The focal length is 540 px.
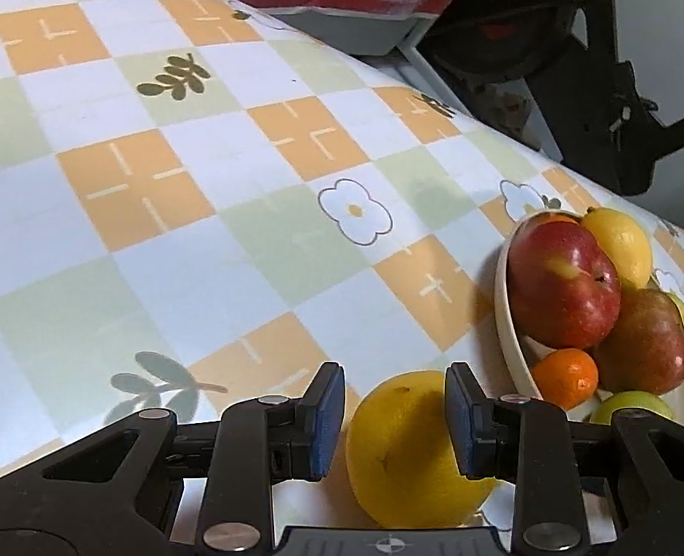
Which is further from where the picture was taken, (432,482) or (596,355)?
(596,355)

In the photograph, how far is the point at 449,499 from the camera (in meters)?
0.152

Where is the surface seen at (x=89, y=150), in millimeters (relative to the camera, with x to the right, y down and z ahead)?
(-114, -55, 221)

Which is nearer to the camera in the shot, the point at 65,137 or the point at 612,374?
the point at 65,137

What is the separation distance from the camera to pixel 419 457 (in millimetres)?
152

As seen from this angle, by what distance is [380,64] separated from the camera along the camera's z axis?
1.301 m

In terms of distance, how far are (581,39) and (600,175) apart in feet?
1.105

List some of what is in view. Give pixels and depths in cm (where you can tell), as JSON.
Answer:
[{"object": "table", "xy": [112, 164], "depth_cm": 22.4}, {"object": "exercise bike", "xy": [618, 67], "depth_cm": 95.9}, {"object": "white bowl", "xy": [512, 331], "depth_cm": 25.3}, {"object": "large yellow citrus fruit", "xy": [413, 456], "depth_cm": 15.2}, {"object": "lemon", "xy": [621, 245]}]

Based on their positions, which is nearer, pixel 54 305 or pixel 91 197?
pixel 54 305

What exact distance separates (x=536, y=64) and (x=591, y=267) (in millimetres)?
1115

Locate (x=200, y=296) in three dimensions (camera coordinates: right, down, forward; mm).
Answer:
(-57, 8, 215)

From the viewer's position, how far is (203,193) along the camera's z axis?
0.791 ft

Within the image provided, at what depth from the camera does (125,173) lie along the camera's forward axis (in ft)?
0.737

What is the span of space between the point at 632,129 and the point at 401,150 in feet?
3.297

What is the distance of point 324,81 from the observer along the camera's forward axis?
0.334 m

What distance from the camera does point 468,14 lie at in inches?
48.17

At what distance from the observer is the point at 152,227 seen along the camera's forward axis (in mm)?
219

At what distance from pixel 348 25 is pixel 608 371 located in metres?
0.974
